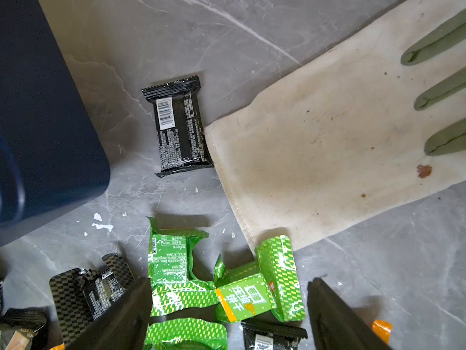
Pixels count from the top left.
gripper-frame vertical shift to the box at pixel (x=16, y=121): 0.065m up
fingertip-to-box at pixel (x=16, y=121) lateral offset: 0.117m to the left
the box at pixel (x=16, y=121) along-axis offset from the jaw tips: 0.046m
